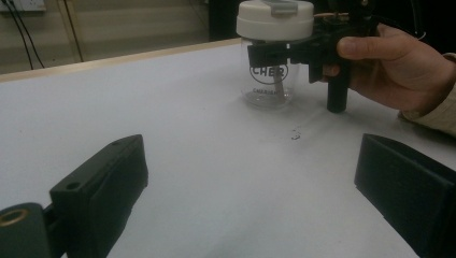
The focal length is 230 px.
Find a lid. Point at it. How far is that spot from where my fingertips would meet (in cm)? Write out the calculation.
Where the fingertips would meet: at (247, 144), depth ≈ 11.4 cm
Lid: at (272, 19), depth ≈ 23.0 cm
Forward = object depth - fingertip depth = 23.0 - 11.4 = 11.6 cm
Right of the fingertips ≈ 3.4 cm
Down from the fingertips ≈ -11.6 cm
Straight-line distance = √(forward² + right² + down²) = √(11.6² + 3.4² + (-11.6)²) = 16.8 cm
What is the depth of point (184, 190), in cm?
18.4
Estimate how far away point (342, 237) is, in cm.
16.2
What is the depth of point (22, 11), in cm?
106.3
